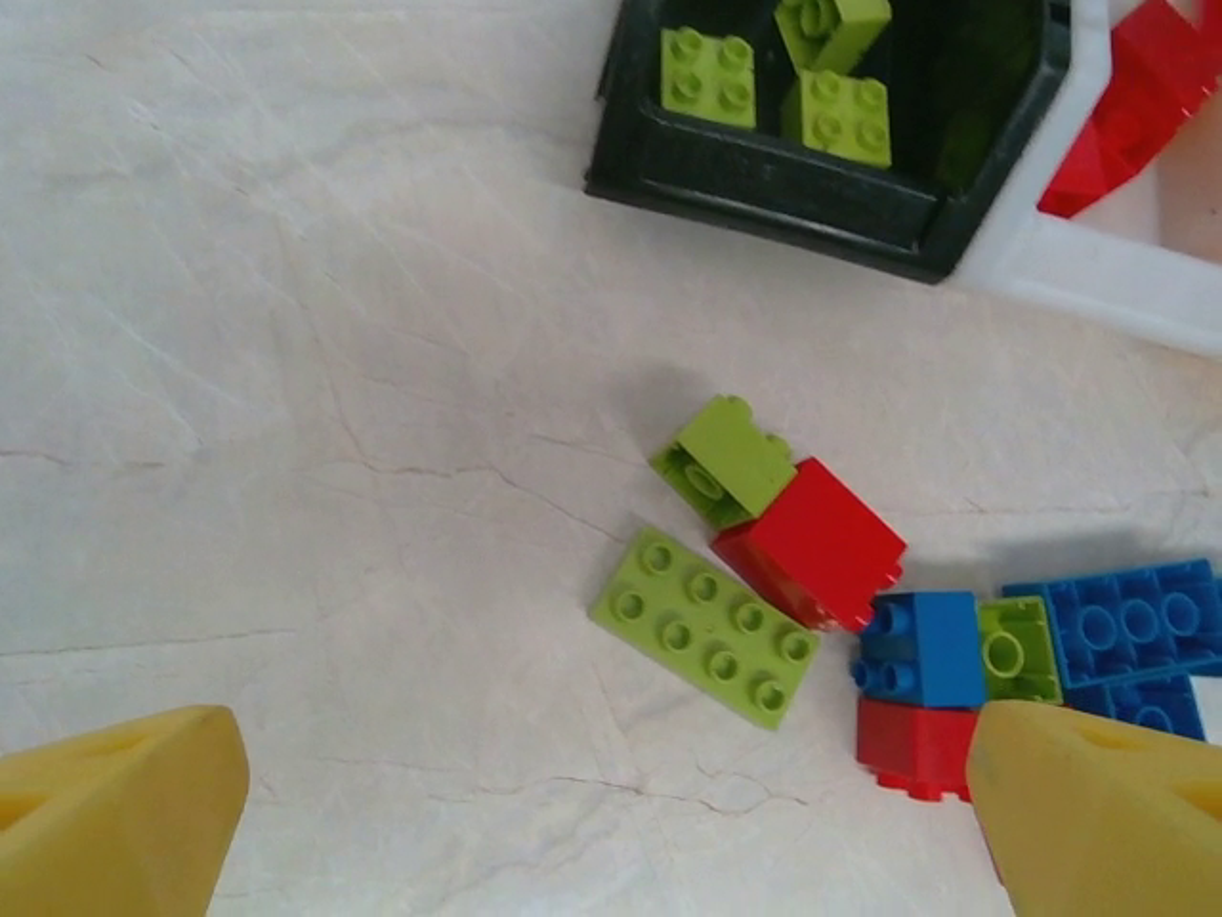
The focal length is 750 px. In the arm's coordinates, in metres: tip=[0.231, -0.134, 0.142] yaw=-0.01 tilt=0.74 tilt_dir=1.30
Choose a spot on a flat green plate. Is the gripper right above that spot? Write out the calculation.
Flat green plate: pixel (705, 625)
Spot straight below the gripper: (499, 696)
Offset right in the image: about 0.058 m
Offset up in the image: about 0.020 m
Image right, in the arm's axes = (cos(yaw), sin(yaw)) = (cos(-0.01), sin(-0.01)) = (1.000, -0.010)
Image up, in the arm's axes = (-sin(yaw), cos(yaw)) = (0.010, 1.000)
Move = offset right * image right + offset up * image up = 0.058 * (1.000, -0.010) + 0.020 * (0.010, 1.000) = (0.058, 0.019) m
Target = tip + move = (0.231, -0.134) + (0.058, 0.019) = (0.289, -0.115) m
Length of the move = sqrt(0.058^2 + 0.019^2) = 0.061 m
Lined up (within 0.02 m)? 0.061 >= 0.02, so no
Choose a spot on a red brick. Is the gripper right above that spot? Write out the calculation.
Red brick: pixel (821, 541)
Spot straight below the gripper: (499, 696)
Offset right in the image: about 0.085 m
Offset up in the image: about 0.041 m
Image right, in the arm's axes = (cos(yaw), sin(yaw)) = (cos(-0.01), sin(-0.01)) = (1.000, -0.010)
Image up, in the arm's axes = (-sin(yaw), cos(yaw)) = (0.010, 1.000)
Move = offset right * image right + offset up * image up = 0.085 * (1.000, -0.010) + 0.041 * (0.010, 1.000) = (0.085, 0.040) m
Target = tip + move = (0.231, -0.134) + (0.085, 0.040) = (0.316, -0.094) m
Length of the move = sqrt(0.085^2 + 0.040^2) = 0.094 m
Lined up (within 0.02 m)? 0.094 >= 0.02, so no
